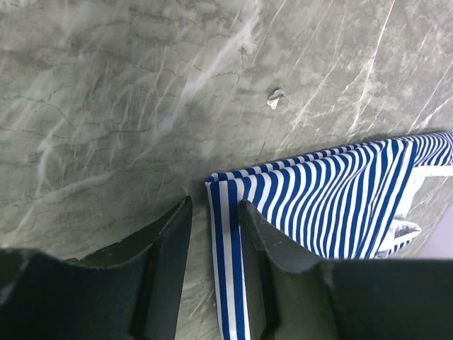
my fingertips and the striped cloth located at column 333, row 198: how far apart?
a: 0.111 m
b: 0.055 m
a

